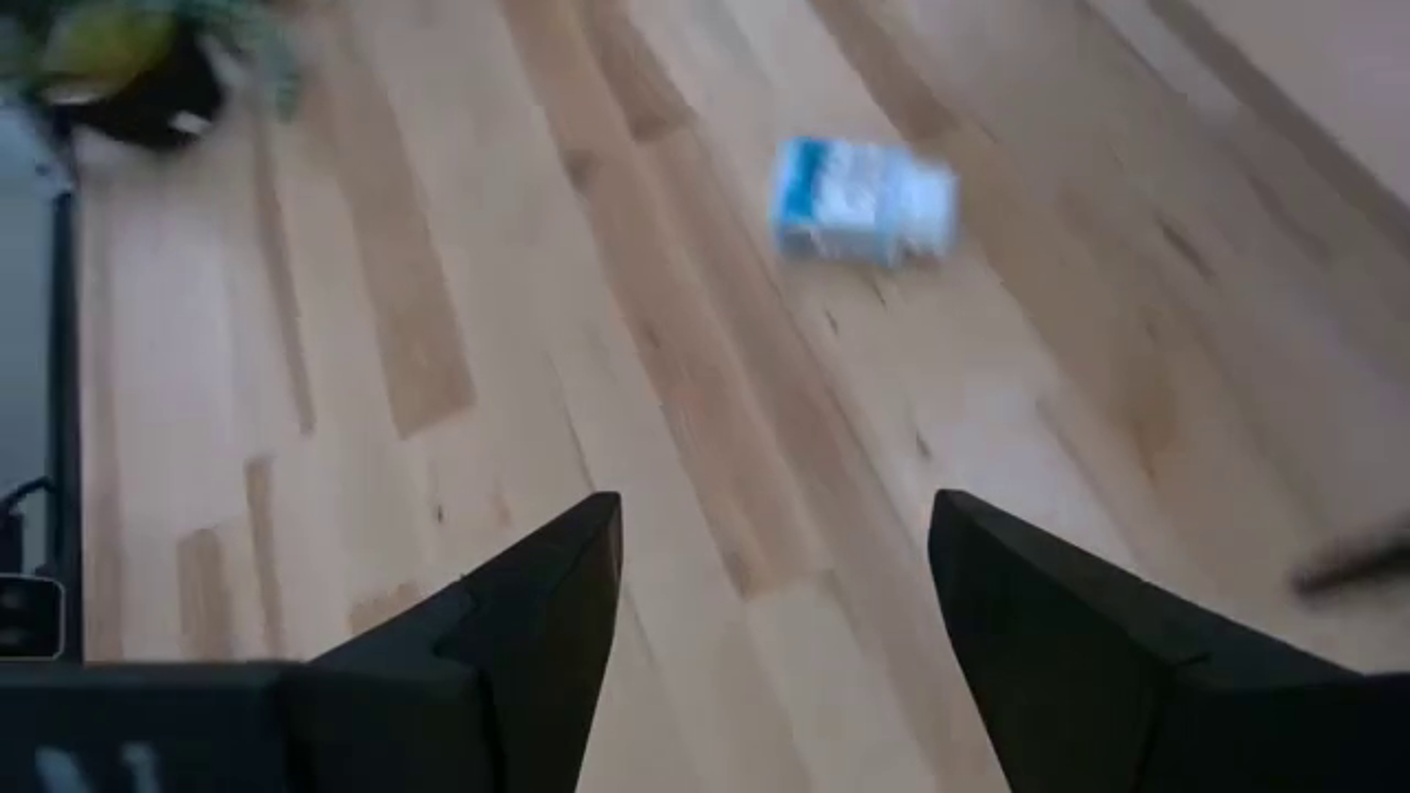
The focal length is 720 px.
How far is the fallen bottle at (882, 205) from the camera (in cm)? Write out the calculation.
Real span ≈ 8.4 cm
Opposite edges: (776, 195), (958, 213)
Span in pixels = √((958 − 776)² + (213 − 195)²) = 183 px
Depth = focal length × real span / span in pixels = 720 × 8.4 / 183 = 33.0 cm
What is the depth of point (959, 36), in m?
0.406
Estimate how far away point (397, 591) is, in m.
0.343
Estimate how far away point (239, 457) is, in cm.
38.9
